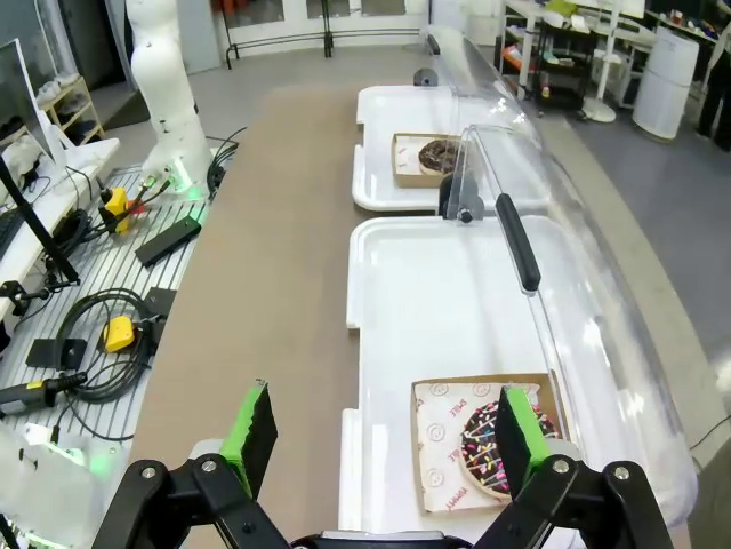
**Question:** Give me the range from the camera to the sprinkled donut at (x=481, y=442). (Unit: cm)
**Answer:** 34.3 centimeters

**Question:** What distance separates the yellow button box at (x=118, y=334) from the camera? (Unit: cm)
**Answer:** 62.1 centimeters

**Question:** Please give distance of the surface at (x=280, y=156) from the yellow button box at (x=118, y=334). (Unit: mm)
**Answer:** 438 millimeters

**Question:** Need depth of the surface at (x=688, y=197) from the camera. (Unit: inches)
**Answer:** 79.4 inches

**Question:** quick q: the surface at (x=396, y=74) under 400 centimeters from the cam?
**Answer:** yes

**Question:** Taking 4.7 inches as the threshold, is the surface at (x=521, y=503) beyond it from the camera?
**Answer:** no

